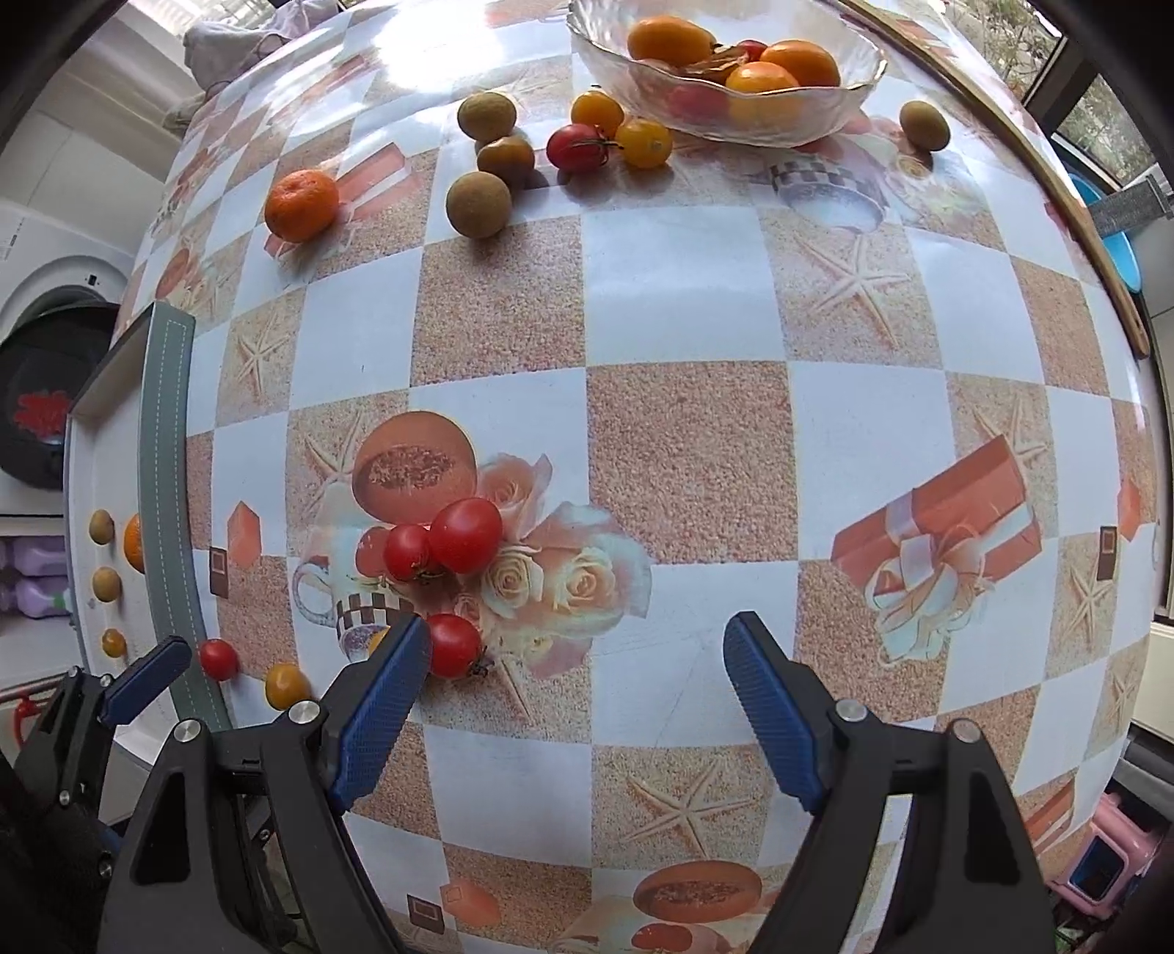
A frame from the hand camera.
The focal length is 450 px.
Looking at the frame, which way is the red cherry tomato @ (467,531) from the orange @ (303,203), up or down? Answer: Down.
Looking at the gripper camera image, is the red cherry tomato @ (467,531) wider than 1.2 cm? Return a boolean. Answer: True
